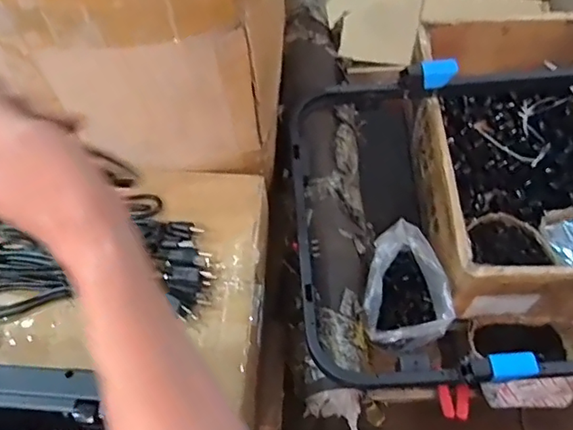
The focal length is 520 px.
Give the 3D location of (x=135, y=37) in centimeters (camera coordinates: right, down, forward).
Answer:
(-16.4, -18.9, 59.1)

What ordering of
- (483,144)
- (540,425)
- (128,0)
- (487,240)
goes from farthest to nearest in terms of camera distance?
(540,425) → (483,144) → (487,240) → (128,0)

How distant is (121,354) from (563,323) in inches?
30.42

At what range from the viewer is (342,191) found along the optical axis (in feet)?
2.690

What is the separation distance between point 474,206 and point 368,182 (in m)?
0.211

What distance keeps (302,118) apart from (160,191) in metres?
0.251

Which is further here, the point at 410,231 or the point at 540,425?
the point at 540,425

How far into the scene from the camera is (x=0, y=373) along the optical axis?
49.6 cm

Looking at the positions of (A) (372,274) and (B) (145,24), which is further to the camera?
(A) (372,274)

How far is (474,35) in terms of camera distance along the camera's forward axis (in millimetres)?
1081

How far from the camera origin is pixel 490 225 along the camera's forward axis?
2.998ft

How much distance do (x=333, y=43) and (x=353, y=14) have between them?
114.8cm

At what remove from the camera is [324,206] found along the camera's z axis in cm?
79.5

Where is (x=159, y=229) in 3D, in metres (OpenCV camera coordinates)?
(-0.173, 0.022, 0.707)

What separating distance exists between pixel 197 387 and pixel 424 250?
547 mm

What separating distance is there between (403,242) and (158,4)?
48.4cm

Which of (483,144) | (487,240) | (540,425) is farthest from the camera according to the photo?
(540,425)

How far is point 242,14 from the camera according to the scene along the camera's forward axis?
59.0 cm

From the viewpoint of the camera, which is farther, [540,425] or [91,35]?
[540,425]

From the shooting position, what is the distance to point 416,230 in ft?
2.677

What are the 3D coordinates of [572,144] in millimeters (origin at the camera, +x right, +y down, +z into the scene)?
(537, -127, 1023)

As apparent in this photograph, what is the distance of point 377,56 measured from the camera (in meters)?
2.130

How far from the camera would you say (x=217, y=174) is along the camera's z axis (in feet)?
2.469
